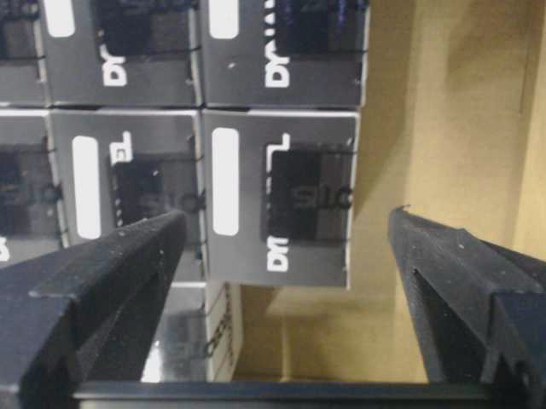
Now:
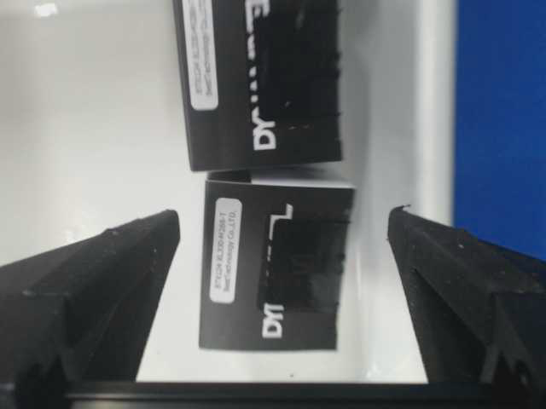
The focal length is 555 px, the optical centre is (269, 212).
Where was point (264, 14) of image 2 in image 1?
out of view
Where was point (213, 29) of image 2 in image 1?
out of view
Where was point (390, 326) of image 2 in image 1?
out of view
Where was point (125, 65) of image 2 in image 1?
out of view
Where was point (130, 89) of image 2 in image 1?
out of view
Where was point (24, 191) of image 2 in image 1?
out of view
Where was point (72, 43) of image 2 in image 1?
out of view
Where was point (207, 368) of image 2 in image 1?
out of view
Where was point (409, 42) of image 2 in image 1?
out of view
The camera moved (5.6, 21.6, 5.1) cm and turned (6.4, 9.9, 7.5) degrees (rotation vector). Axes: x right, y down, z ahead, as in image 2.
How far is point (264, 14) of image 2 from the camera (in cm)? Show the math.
Same point in image 1: out of view, so can't triangulate
Estimated depth ~ 16.0 cm
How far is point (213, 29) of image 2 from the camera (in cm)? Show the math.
Same point in image 1: out of view, so can't triangulate
Estimated depth ~ 16.1 cm
